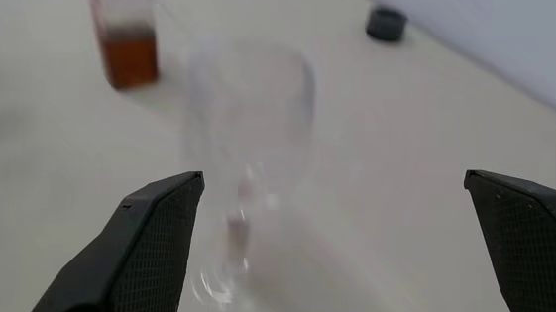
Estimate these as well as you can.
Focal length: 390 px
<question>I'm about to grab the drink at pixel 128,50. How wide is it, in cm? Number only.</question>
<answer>5.4</answer>
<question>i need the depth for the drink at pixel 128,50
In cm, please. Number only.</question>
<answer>41.9</answer>
